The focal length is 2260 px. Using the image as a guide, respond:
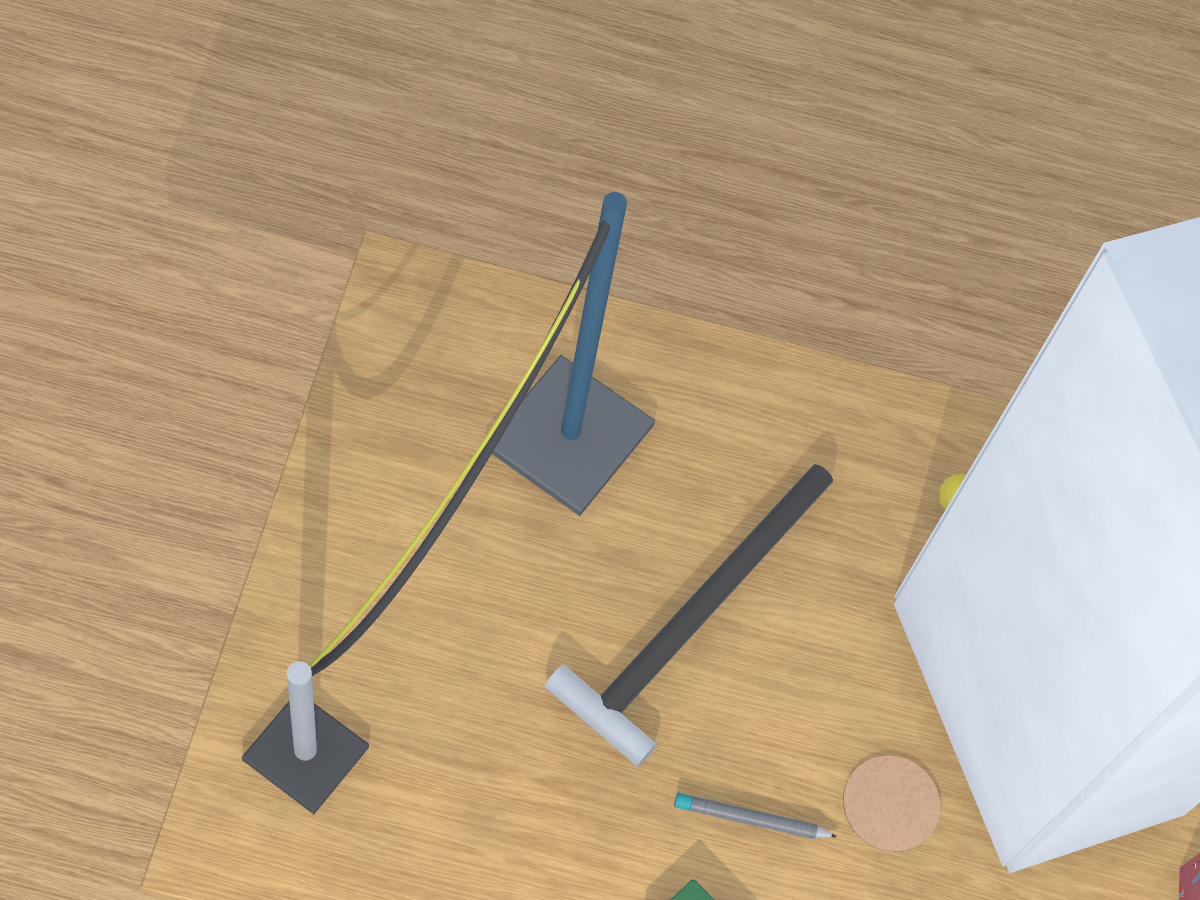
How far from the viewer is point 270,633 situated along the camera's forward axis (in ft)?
6.67

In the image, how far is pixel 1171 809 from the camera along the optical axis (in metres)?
1.99

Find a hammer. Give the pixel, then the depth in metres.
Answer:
[681, 627], 2.046 metres

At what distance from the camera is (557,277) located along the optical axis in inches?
125.74

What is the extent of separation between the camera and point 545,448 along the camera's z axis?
211.9 centimetres

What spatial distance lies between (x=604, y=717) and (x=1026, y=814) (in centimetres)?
37.5

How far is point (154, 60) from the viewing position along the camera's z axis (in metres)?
3.28

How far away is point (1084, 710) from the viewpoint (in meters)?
1.74

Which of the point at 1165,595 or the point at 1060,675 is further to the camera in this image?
the point at 1060,675

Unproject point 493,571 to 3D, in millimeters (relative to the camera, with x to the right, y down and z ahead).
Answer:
(-98, 112, 2078)

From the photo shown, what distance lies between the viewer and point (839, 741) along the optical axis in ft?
6.70

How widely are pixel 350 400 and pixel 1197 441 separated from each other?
0.93 metres

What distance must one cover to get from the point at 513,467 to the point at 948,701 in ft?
1.49

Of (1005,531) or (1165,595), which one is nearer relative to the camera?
(1165,595)

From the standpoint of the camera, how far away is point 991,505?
1809 mm

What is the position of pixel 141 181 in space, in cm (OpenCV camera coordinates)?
(-64.9, -38.0, 319.5)

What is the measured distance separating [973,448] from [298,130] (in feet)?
4.64

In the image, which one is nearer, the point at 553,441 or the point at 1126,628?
the point at 1126,628
